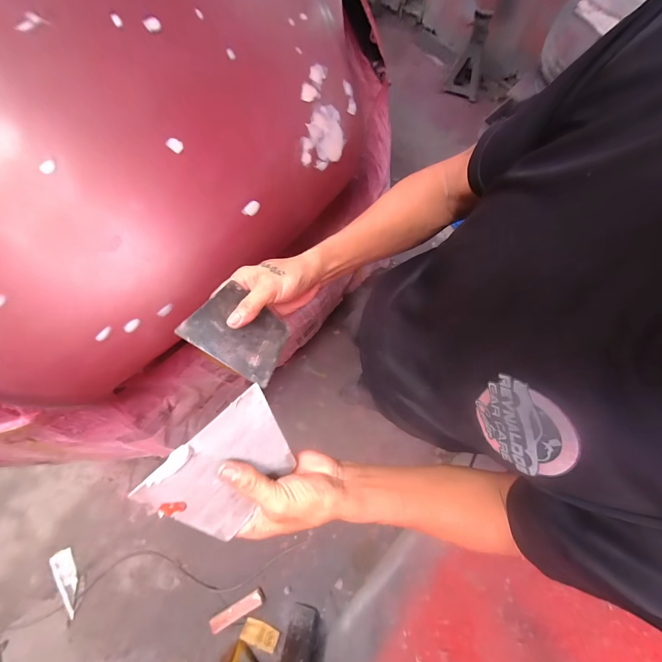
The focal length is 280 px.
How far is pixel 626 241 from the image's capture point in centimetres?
16.2

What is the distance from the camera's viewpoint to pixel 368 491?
297 mm

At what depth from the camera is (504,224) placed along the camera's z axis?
23.6cm

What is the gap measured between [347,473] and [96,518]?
1.522 m

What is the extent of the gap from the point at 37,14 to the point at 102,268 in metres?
0.476

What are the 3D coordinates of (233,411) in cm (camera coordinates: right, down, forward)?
(-9.6, 7.9, 27.6)

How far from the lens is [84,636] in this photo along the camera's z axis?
113.3 centimetres

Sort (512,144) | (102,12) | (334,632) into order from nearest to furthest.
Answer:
(512,144) < (102,12) < (334,632)

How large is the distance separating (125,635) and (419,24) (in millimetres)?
3630

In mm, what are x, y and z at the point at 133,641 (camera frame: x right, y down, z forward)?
(-801, 1257, 1135)

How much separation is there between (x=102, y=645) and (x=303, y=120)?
1.987 meters

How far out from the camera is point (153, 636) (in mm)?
1139

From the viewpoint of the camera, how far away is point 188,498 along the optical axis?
0.255 m

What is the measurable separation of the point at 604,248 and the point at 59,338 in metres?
0.695

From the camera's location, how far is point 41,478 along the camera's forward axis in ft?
3.975

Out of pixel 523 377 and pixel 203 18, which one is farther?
pixel 203 18

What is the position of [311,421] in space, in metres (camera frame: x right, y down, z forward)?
(-0.092, 0.428, 1.330)

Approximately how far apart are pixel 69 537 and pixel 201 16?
1847 mm

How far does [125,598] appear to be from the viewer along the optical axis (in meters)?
1.176

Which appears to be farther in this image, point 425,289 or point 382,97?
point 382,97

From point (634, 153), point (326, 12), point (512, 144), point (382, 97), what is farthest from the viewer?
point (382, 97)

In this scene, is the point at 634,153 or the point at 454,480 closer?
the point at 634,153

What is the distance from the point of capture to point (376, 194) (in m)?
0.890
